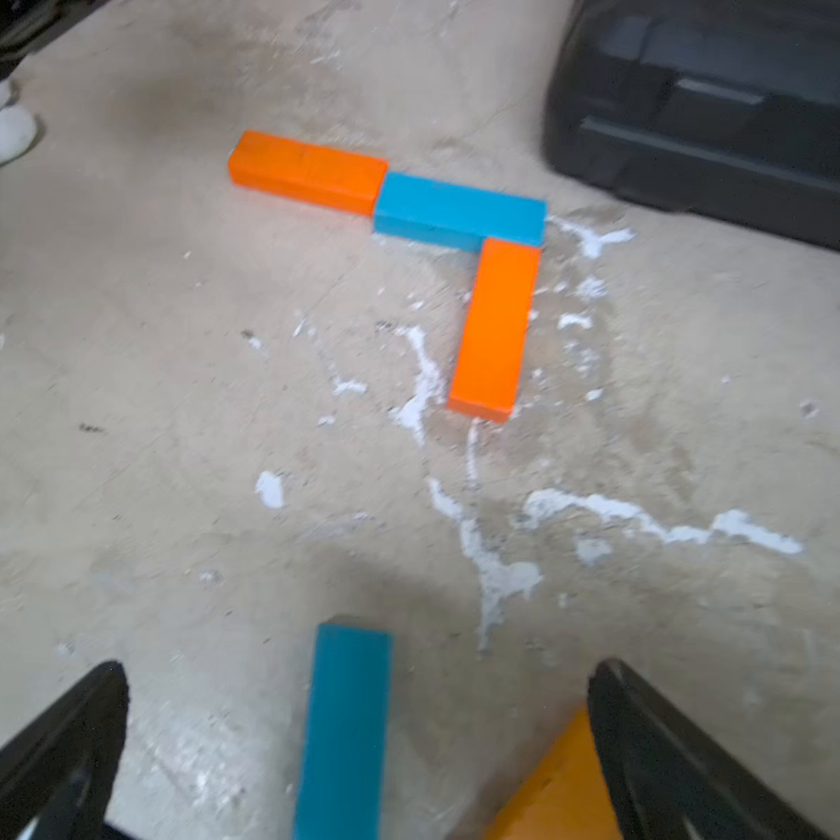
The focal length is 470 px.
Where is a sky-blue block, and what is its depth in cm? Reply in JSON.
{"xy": [432, 211], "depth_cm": 25.3}
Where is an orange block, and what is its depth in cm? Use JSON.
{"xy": [325, 176], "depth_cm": 26.6}
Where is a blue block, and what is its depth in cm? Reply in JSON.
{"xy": [348, 695], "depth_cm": 17.3}
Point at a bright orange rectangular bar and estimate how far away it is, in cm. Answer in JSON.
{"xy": [558, 806], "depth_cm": 15.9}
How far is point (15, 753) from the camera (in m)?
0.07
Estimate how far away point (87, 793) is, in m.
0.08
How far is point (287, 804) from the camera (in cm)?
17.4
